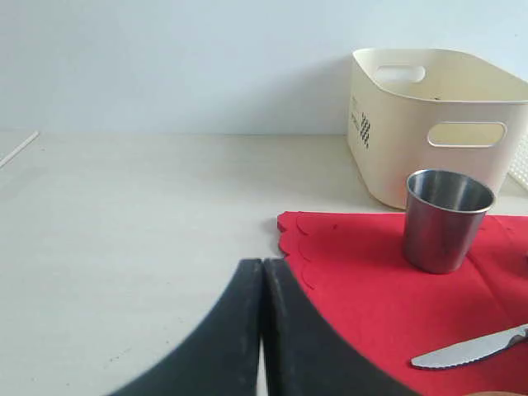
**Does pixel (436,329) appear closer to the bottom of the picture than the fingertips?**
yes

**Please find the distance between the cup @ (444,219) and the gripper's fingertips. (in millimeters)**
286

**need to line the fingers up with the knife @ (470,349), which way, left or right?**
right

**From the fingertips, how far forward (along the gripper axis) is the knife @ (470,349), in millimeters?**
148

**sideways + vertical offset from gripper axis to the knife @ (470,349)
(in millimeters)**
right by 157, then down by 160

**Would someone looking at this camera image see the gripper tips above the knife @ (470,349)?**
yes

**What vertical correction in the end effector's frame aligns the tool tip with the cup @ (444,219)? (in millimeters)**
down by 87

